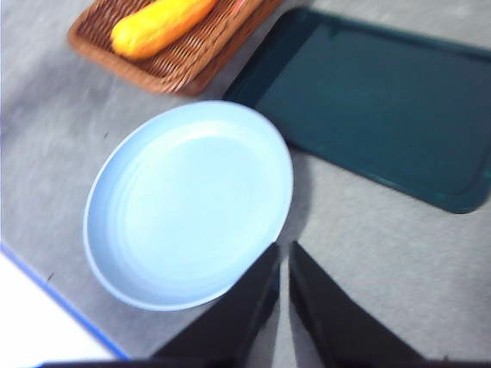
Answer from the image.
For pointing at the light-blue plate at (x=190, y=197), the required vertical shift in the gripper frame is down.
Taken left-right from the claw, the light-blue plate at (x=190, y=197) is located 89 mm left.
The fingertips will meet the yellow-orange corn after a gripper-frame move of 144 mm left, 51 mm up and 343 mm forward.
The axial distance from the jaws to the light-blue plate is 231 mm.
